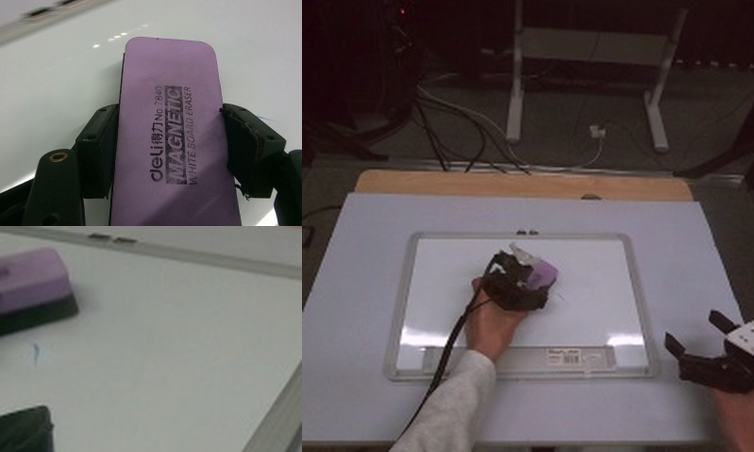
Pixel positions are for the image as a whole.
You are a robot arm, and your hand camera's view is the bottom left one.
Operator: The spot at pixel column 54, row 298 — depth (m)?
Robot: 0.316 meters
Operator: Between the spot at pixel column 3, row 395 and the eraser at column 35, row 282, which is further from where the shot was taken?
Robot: the eraser at column 35, row 282
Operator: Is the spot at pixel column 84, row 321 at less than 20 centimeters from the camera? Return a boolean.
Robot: false
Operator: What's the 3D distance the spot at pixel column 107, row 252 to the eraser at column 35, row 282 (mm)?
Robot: 108 millimeters
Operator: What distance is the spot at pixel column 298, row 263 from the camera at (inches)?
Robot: 14.4 inches
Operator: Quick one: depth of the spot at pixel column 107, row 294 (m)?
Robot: 0.347 meters
